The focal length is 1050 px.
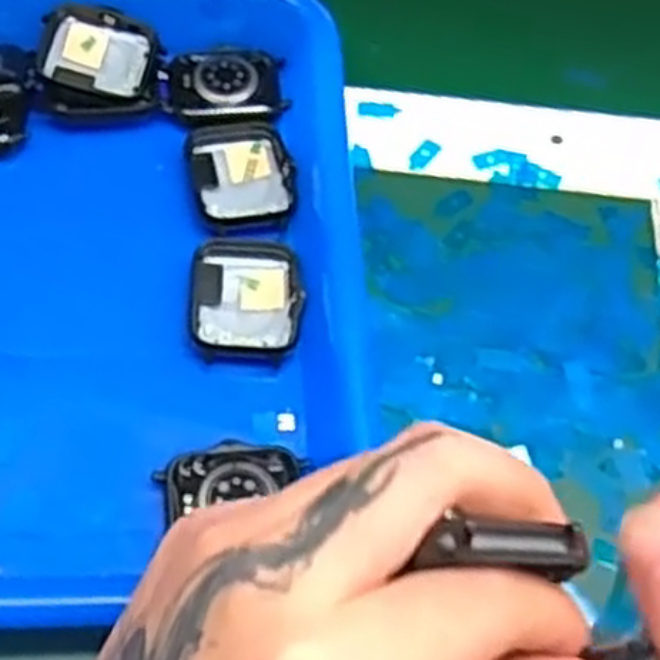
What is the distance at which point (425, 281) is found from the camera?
0.383m

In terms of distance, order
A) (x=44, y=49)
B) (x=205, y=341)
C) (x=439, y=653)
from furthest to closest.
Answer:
(x=44, y=49) > (x=205, y=341) > (x=439, y=653)

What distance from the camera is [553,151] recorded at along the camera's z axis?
16.48 inches

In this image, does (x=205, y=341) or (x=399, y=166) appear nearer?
(x=205, y=341)

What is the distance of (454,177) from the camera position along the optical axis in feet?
1.341

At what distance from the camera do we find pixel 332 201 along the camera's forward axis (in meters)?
0.369

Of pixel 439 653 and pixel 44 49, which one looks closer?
pixel 439 653

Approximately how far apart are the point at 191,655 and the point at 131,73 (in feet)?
0.834

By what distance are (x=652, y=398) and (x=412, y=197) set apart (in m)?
0.112

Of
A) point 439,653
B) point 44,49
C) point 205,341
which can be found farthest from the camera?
point 44,49

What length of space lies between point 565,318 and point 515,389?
0.036 meters

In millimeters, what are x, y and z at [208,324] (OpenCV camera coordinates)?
(-41, -2, 356)

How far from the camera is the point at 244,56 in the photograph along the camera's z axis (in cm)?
40.9

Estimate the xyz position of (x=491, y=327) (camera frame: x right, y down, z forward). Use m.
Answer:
(0.056, -0.001, 0.375)

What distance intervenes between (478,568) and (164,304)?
0.577 ft

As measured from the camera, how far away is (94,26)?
400mm

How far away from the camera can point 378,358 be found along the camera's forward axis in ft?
1.189

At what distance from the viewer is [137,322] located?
35.6cm

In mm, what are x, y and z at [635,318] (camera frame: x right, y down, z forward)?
(108, -4, 386)

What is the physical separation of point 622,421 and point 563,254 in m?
0.067

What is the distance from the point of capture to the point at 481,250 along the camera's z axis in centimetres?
39.1

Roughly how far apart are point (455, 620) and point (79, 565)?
0.487ft
